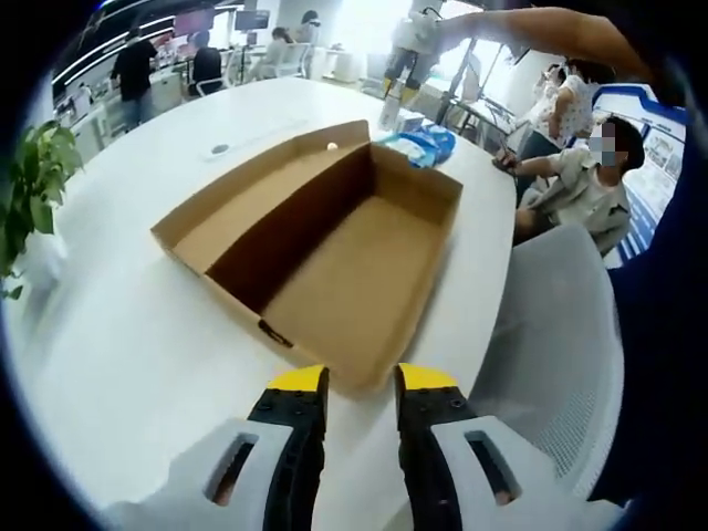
> How much distance separates the camera from point (x=496, y=209)?
45.8 cm
> Point (x=507, y=313) farther than point (x=464, y=371) by?
8.2 cm
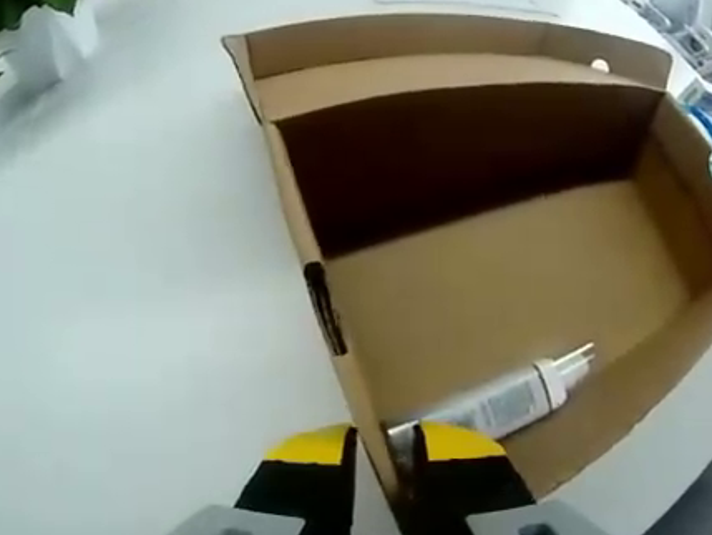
> How much distance separates the camera from point (x=596, y=464)?
15.1 cm
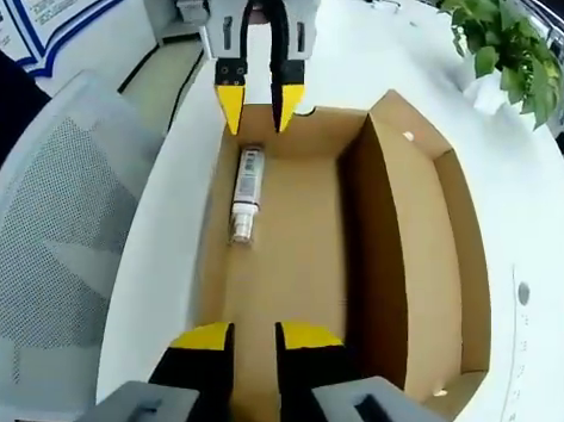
> How much distance separates the camera from point (x=233, y=219)?
25.7 cm
